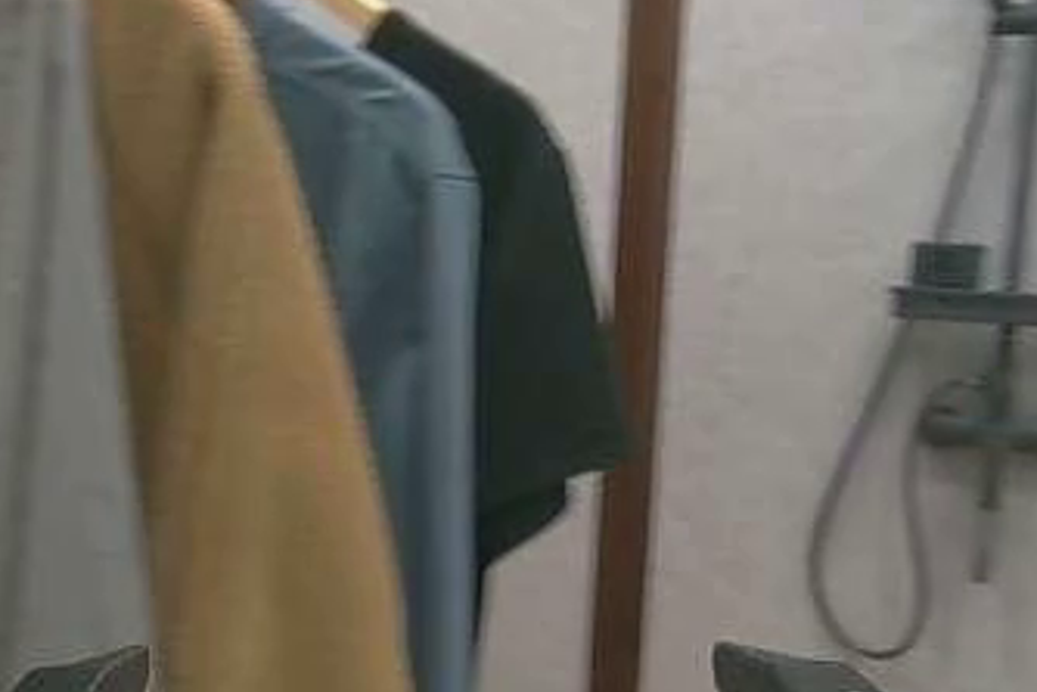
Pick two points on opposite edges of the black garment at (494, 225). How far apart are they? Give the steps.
Physical span ≈ 24.9 cm
Opposite edges: (457, 53), (558, 517)
Span in pixels = √((558 − 457)² + (517 − 53)²) = 475 px
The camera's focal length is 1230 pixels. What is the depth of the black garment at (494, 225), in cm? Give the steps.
Depth = focal length × physical span ÷ span in pixels = 1230 × 24.9 ÷ 475 = 64.5 cm
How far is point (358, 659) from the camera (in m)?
0.49
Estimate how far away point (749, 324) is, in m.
1.79
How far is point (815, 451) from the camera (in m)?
1.76
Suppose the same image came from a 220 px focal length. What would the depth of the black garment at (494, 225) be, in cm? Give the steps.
Depth = focal length × physical span ÷ span in pixels = 220 × 24.9 ÷ 475 = 11.5 cm
